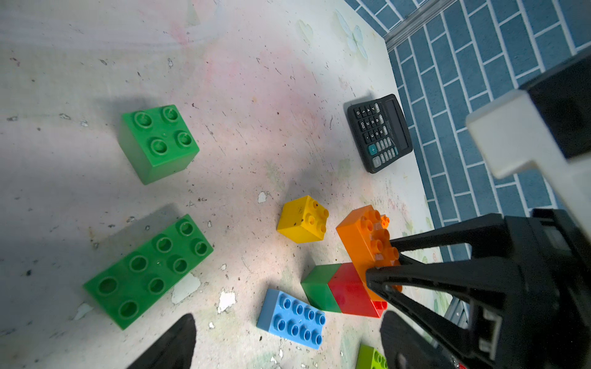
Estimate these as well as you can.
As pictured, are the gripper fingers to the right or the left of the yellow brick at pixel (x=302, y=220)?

left

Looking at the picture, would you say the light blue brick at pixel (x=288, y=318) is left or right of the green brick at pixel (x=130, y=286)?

right

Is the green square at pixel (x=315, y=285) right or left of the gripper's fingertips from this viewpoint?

right

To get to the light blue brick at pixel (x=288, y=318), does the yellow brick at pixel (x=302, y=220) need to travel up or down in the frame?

down

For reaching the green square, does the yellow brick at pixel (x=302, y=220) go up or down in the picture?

down

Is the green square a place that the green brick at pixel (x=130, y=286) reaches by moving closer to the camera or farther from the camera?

farther

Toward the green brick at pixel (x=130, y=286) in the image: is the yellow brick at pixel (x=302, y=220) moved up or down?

down

